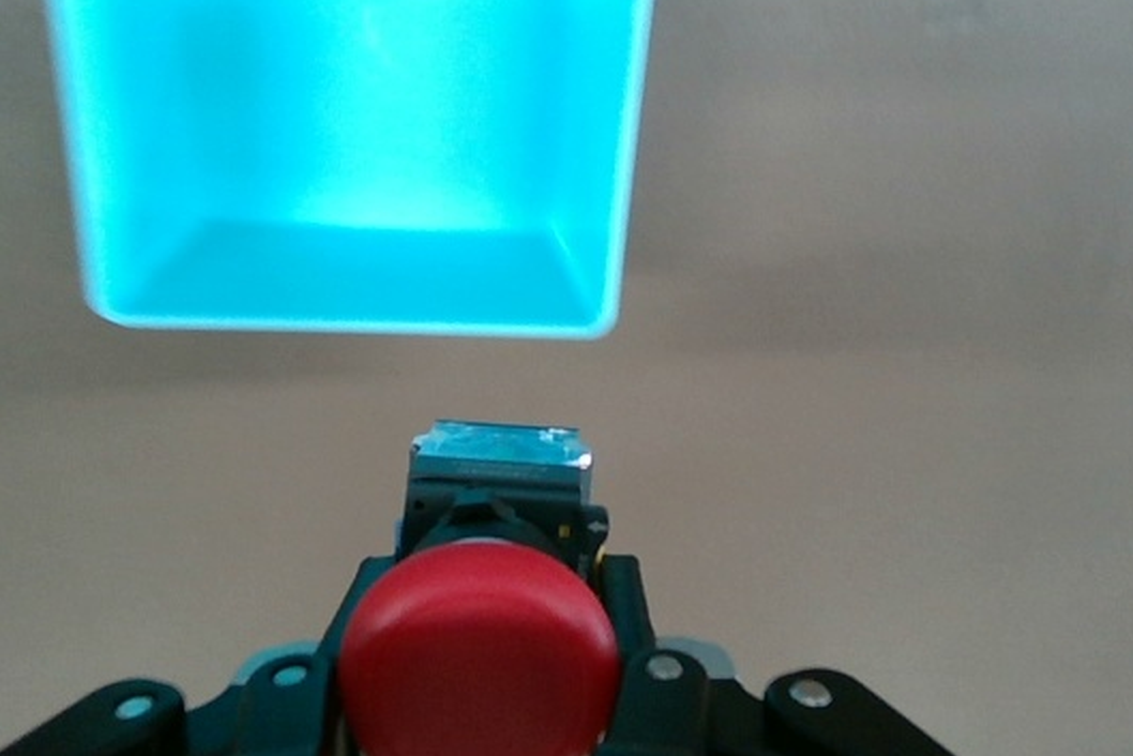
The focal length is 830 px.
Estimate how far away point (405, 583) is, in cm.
11.5
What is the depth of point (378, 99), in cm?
27.9
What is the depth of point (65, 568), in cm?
33.1
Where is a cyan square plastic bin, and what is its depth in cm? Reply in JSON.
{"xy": [343, 121], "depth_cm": 28.0}
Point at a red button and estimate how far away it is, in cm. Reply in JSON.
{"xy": [476, 667], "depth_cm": 11.3}
